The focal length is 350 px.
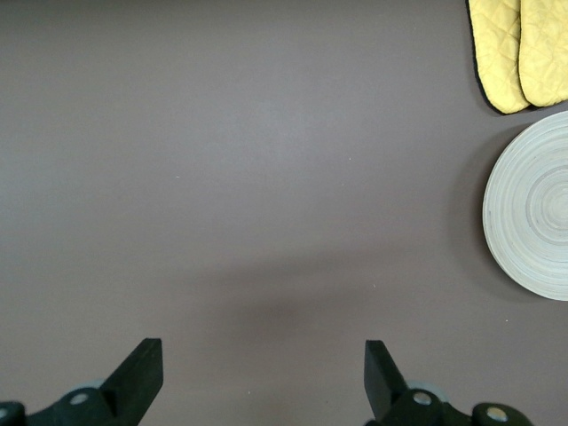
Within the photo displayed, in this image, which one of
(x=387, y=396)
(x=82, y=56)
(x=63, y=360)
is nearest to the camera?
(x=387, y=396)

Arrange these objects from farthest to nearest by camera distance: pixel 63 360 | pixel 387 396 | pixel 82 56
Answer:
pixel 63 360 → pixel 82 56 → pixel 387 396

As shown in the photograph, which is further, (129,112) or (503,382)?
(503,382)

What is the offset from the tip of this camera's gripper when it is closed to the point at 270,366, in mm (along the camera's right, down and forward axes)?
(-18, 192, 420)

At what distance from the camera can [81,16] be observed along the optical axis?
532 mm

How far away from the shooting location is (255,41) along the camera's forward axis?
21.11 inches

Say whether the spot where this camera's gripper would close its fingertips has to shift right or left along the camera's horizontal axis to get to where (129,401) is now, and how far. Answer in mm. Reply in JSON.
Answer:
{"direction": "left", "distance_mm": 45}

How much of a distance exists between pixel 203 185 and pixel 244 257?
134 millimetres

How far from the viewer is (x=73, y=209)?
0.560 m

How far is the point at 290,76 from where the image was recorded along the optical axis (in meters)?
0.542

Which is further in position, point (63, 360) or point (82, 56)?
point (63, 360)

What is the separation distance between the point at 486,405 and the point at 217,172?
1.646 ft

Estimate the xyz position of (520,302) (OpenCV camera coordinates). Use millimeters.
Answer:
(396, 145, 578)

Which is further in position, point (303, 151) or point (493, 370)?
point (493, 370)

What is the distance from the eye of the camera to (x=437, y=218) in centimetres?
56.4

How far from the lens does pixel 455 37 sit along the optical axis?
21.16 inches

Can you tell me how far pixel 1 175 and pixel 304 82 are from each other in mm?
514

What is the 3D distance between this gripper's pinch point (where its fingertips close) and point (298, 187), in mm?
404

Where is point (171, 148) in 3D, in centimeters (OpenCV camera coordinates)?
(-18.5, -11.0, 55.1)

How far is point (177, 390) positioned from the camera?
0.588 metres

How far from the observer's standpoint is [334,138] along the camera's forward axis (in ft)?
1.806

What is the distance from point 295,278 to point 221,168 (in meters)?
0.217

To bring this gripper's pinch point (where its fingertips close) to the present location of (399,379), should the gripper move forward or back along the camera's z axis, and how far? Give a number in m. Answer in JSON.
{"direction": "back", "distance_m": 0.047}

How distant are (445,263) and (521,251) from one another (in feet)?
0.398

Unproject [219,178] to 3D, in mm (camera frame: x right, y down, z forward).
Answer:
(-108, -61, 554)

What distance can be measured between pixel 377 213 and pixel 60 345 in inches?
22.84

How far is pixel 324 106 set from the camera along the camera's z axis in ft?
1.793
